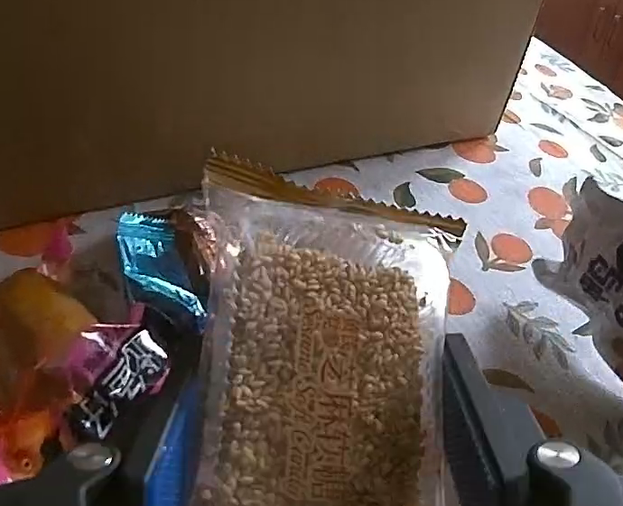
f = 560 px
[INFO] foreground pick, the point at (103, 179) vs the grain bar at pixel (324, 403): The grain bar at pixel (324, 403).
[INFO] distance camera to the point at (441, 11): 0.232 meters.
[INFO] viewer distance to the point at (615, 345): 0.186 meters.
